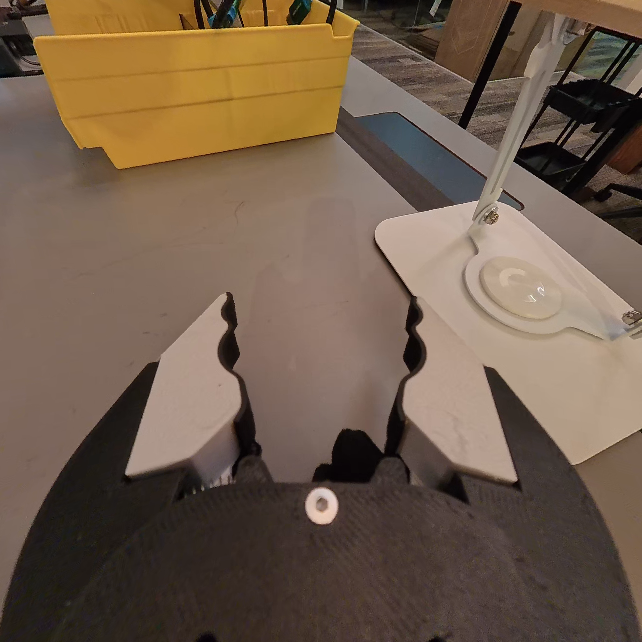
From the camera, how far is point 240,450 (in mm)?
75

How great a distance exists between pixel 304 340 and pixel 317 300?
3.7cm

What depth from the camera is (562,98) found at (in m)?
1.294

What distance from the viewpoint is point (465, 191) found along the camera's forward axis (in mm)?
307

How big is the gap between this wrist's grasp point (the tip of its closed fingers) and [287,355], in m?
0.056

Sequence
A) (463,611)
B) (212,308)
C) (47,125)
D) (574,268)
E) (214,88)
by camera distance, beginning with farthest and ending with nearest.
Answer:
(47,125) > (214,88) > (574,268) > (212,308) > (463,611)

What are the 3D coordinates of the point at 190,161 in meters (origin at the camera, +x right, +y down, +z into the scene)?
(-0.149, -0.181, 0.306)

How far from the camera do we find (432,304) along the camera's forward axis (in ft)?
0.693

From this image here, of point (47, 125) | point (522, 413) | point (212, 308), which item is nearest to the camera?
point (522, 413)

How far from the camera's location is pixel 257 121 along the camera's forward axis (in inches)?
12.16

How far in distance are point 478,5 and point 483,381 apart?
11.698 ft

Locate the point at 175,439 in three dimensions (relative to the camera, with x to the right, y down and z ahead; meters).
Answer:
(-0.035, 0.028, 0.064)

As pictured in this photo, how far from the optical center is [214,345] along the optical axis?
94 millimetres

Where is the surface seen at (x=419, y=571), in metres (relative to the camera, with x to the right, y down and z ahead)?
(0.015, 0.039, 0.042)

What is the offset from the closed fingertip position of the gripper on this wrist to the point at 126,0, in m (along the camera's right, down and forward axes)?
(-0.232, -0.367, 0.168)

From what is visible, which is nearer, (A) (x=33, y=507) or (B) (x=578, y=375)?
(A) (x=33, y=507)

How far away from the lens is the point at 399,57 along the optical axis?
2.748 m

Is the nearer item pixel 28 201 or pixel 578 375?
pixel 578 375

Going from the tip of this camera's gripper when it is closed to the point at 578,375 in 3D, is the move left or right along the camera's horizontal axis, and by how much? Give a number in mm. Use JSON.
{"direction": "right", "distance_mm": 176}

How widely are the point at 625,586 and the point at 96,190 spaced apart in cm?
39.5

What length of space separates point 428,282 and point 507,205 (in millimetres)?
158

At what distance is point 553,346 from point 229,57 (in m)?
0.372

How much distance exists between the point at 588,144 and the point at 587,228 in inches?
103.24

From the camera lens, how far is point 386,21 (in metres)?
3.497

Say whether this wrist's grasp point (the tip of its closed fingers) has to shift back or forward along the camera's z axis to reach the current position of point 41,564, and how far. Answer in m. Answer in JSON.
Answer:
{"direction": "back", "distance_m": 0.107}

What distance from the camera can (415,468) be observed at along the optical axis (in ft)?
0.231
